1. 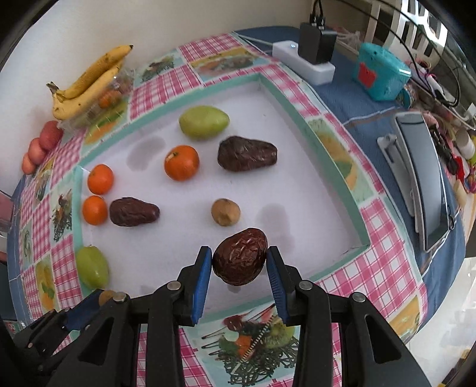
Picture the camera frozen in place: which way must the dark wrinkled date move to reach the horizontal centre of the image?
right
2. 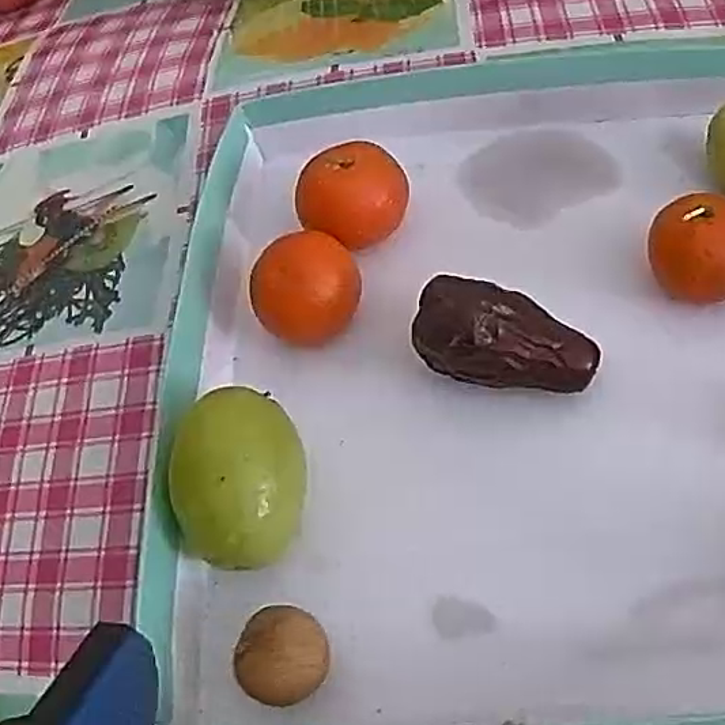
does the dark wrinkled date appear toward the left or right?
right
